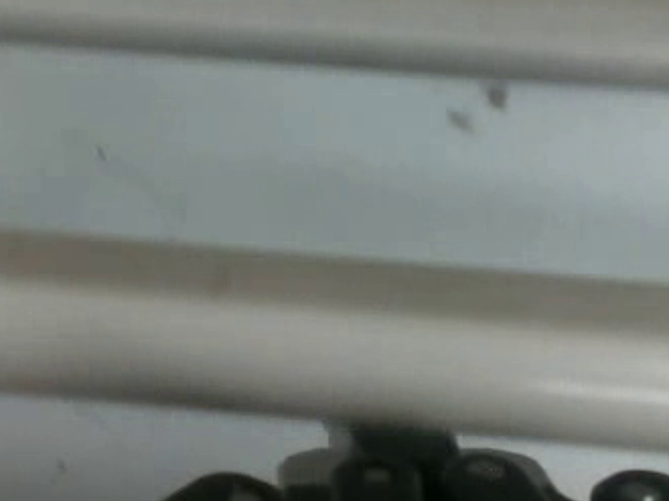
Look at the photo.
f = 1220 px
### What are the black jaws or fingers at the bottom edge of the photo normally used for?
Gripping and holding things

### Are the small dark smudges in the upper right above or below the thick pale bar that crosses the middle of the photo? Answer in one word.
Above

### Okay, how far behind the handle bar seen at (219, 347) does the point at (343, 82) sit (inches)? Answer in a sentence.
From the viewpoint, the point at (343, 82) is farther than the handle bar seen at (219, 347) by approximately 5.4 in.

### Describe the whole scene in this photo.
Two pale, smooth, rounded bars run across the view, tilting slightly down to the right, in front of a light bluish-grey surface with a few dark marks. Black rounded parts, probably the gripper, poke in along the bottom edge. The picture is rather blurry and shows little else.

